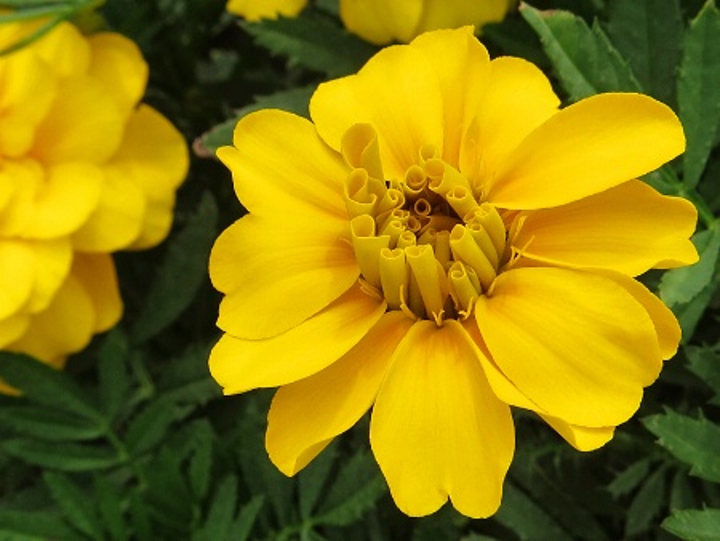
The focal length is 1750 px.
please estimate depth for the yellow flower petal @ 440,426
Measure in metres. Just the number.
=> 0.154
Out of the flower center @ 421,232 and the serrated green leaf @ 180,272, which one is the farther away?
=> serrated green leaf
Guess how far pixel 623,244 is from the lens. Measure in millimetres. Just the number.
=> 158
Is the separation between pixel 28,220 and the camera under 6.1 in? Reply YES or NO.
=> NO
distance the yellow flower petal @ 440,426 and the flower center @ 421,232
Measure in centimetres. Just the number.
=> 1.9
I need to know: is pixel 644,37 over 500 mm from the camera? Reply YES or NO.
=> NO
